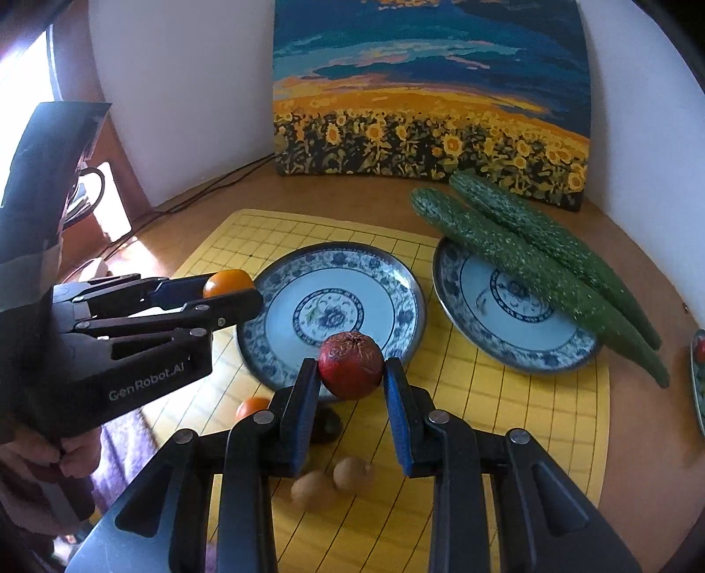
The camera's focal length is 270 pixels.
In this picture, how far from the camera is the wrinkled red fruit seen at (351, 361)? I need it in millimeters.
103
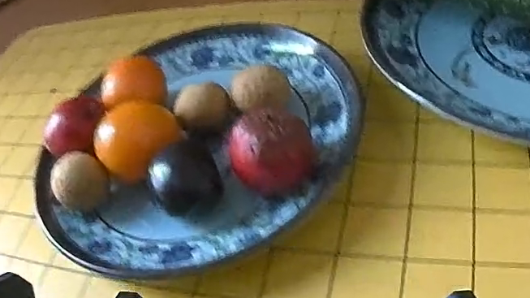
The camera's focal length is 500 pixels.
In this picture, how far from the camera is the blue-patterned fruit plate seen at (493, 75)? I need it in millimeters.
211
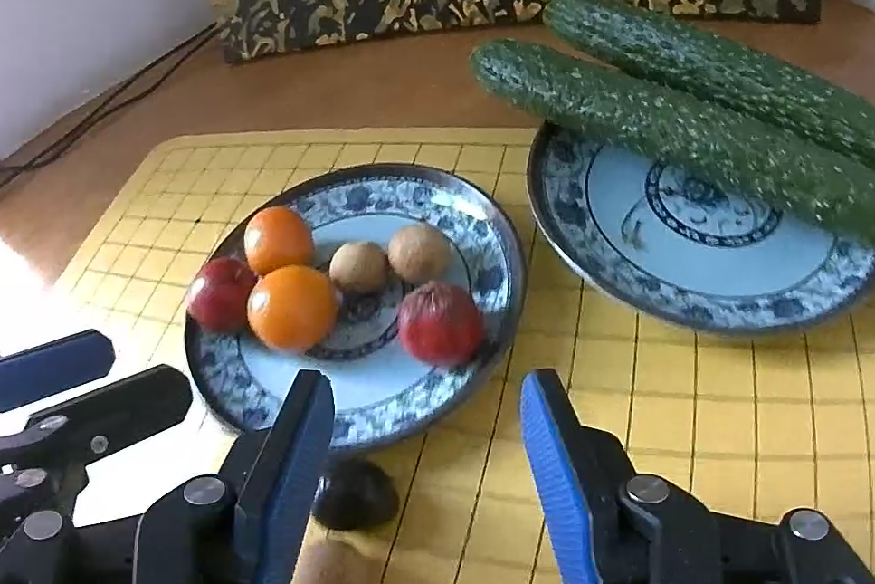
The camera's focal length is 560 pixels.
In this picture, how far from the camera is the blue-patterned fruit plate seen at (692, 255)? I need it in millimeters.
211
